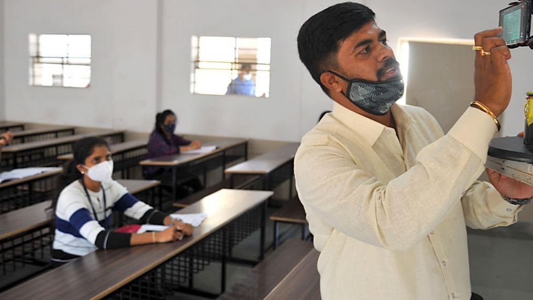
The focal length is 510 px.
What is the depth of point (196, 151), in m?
5.20
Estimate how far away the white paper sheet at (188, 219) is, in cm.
268.0
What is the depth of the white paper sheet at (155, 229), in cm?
243.9
